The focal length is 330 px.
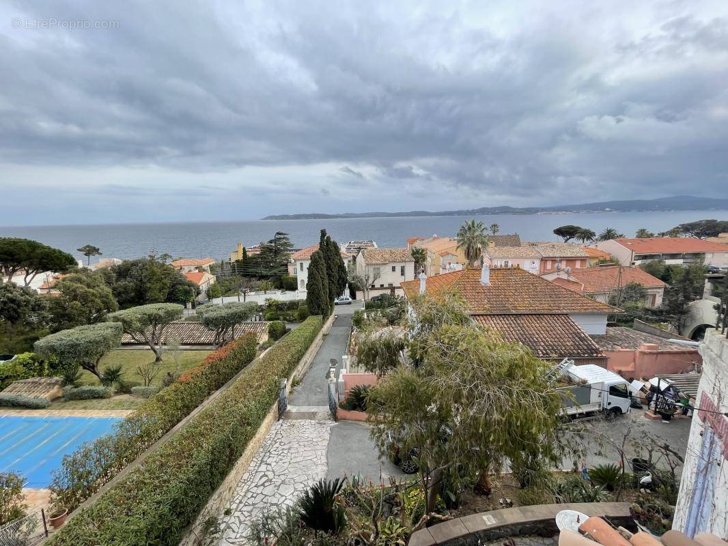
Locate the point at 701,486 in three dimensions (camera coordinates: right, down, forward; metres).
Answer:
(4.73, 2.99, 4.63)

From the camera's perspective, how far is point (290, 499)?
932cm

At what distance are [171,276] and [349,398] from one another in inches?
1784

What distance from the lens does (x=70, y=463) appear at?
773cm

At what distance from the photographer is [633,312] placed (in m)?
31.8

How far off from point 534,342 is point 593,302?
573 centimetres

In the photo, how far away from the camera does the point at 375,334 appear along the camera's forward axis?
1206 centimetres

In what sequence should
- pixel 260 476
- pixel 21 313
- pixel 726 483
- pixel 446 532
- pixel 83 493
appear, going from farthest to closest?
pixel 21 313, pixel 260 476, pixel 83 493, pixel 446 532, pixel 726 483

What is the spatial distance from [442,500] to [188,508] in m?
5.54

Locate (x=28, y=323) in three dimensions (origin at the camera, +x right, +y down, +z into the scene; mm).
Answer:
(-24311, 3635, 23938)

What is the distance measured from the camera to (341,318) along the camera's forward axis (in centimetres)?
3722

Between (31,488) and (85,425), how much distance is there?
328 centimetres

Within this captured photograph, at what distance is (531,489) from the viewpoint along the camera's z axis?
6.82m

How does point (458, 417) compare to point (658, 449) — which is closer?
point (458, 417)

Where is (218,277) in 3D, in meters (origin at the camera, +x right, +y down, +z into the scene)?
(-30.49, 0.93, 69.12)

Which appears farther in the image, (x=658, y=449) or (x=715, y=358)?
(x=658, y=449)

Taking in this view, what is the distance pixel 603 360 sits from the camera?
14.6 metres

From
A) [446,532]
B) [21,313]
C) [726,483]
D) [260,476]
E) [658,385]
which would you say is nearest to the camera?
[726,483]

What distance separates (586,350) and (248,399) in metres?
14.2

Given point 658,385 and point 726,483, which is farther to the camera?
point 658,385

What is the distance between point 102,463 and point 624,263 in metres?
70.7

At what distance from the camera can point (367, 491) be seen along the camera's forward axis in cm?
807

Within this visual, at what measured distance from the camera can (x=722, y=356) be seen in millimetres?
4230
